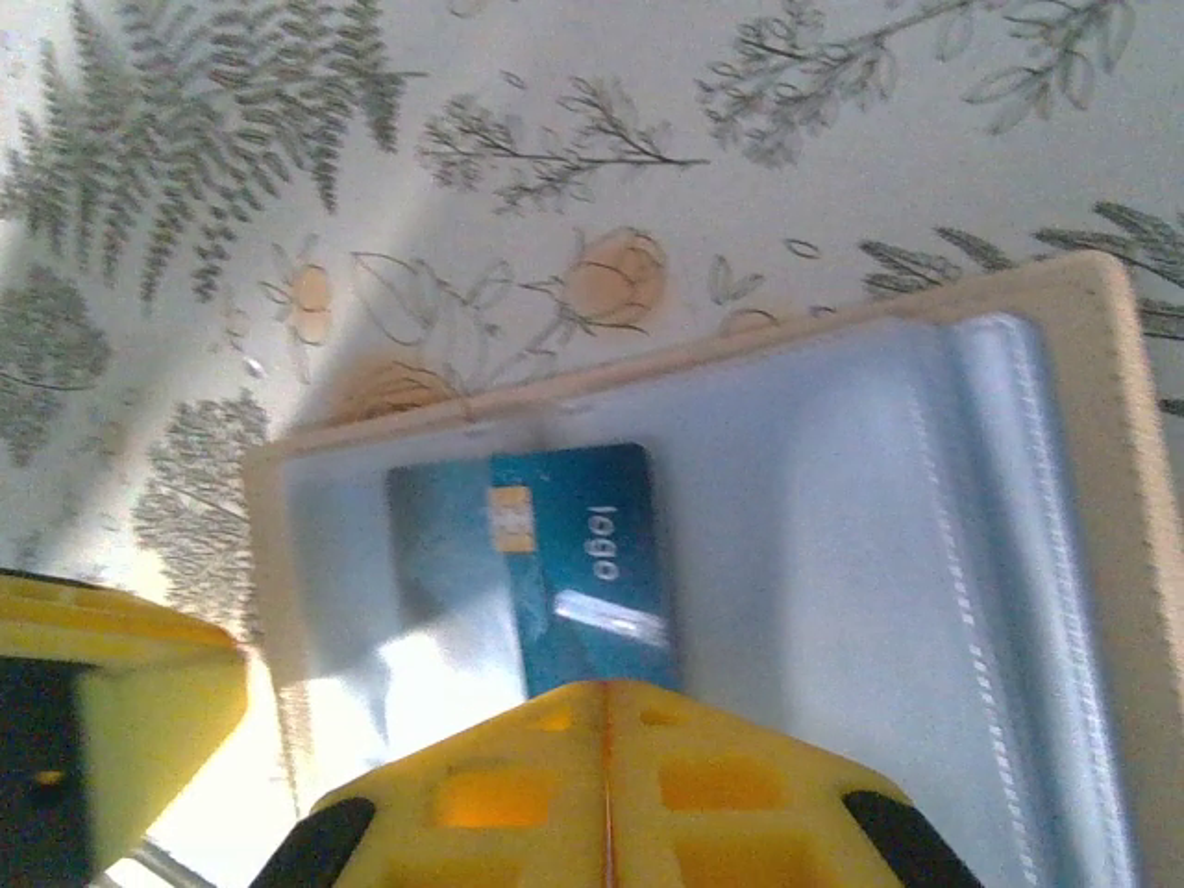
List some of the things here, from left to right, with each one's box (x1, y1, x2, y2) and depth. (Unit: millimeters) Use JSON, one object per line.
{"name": "beige tray", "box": [246, 253, 1184, 884], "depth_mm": 94}
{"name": "blue plastic card", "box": [490, 444, 677, 696], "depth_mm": 117}

